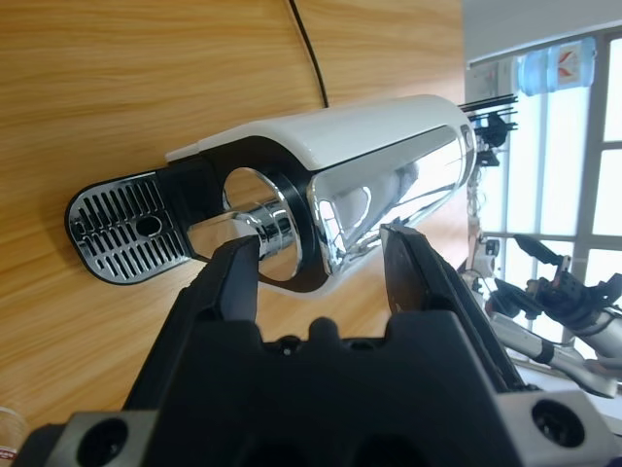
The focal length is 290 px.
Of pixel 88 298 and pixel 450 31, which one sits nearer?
pixel 88 298

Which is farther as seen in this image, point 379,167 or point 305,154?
point 379,167

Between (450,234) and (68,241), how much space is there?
86.0 cm

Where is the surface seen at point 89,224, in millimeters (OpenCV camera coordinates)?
(-170, -21, 214)

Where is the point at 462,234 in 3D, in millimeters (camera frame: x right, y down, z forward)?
(466, -56, 928)

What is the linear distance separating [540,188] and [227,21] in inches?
97.67

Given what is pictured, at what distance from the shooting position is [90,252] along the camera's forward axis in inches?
8.54

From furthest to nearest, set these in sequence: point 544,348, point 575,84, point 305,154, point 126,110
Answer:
1. point 575,84
2. point 544,348
3. point 126,110
4. point 305,154

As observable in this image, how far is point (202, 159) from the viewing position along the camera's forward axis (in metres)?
0.189

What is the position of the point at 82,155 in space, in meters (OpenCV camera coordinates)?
(-0.184, -0.076, 0.224)

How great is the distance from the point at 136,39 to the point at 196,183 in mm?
151

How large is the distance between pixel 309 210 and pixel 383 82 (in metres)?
0.486

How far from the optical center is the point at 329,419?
1.70 inches

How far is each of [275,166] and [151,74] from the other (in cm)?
20.1

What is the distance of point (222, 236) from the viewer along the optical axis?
0.479 ft

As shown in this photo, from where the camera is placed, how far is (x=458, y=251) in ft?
2.988

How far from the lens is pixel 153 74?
0.831ft

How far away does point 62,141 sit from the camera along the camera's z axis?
214 mm

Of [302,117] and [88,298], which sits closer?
[302,117]

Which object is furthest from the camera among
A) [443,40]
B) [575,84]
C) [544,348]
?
[575,84]

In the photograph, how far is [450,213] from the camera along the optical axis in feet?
2.728

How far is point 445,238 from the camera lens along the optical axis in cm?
82.6

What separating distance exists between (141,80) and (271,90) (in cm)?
14.5
